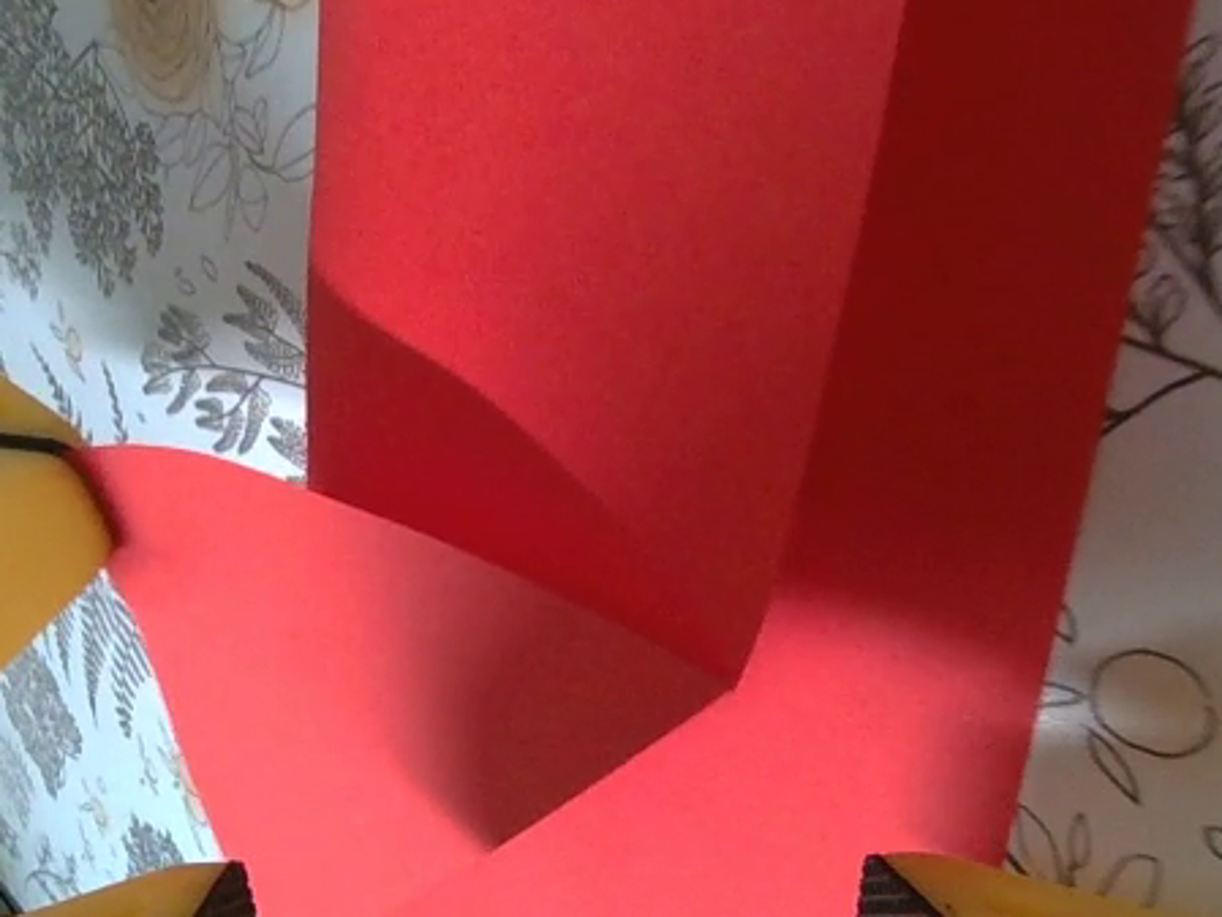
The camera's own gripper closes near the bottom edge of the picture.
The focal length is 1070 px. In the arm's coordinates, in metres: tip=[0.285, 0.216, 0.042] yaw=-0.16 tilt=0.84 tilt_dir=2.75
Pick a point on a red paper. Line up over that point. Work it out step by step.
Red paper: at (706, 270)
Where the gripper would land: (762, 785)
Error right in the picture: about -0.007 m
Error up in the picture: about 0.052 m
Picture right, in the arm's axes = (cos(yaw), sin(yaw)) = (cos(-0.16), sin(-0.16)) = (0.987, -0.159)
Picture up, in the arm's axes = (-sin(yaw), cos(yaw)) = (0.159, 0.987)
Move = error right * picture right + error up * picture up = -0.007 * (0.987, -0.159) + 0.052 * (0.159, 0.987) = (0.001, 0.052) m
Goal = tip + move = (0.285, 0.216) + (0.001, 0.052) = (0.286, 0.268) m
Length of the move = sqrt(0.001^2 + 0.052^2) = 0.052 m
Lined up already (within 0.02 m)? 0.052 >= 0.02, so no
